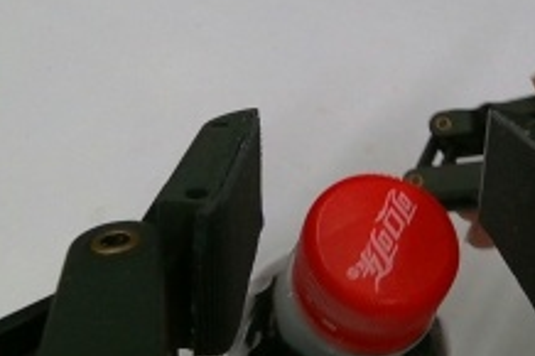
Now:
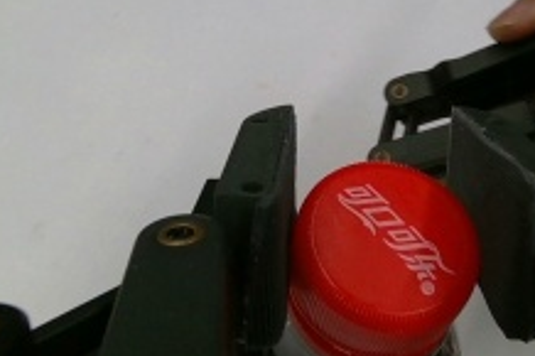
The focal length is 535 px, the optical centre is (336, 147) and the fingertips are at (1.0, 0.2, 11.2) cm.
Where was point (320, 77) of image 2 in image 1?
[376, 107]
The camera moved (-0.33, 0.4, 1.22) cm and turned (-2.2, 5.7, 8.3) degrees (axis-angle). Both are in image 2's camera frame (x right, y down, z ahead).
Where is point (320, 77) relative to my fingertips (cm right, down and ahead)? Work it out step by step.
Match in image 1: (376, 107)
Lens distortion: small
Corrected for the turn = (376, 107) rotated by (2.2, -5.7, -8.3) degrees = (315, 85)
Shift in y = 85 - 77 = 8 px, too small to triangulate
Depth: about 35.2 cm
Right of the camera = (x - centre x) * depth / focal length = (320 - 336) * 35.2 / 535 = -1.1 cm
Down from the camera = (y - centre y) * depth / focal length = (77 - 147) * 35.2 / 535 = -4.6 cm
Offset = (right, down, depth) - fingertips = (-1.1, -4.6, 35.2) - (1.0, 0.2, 11.2) = (-2.1, -4.8, 24.0) cm
Would the fingertips close on that exact spot? no
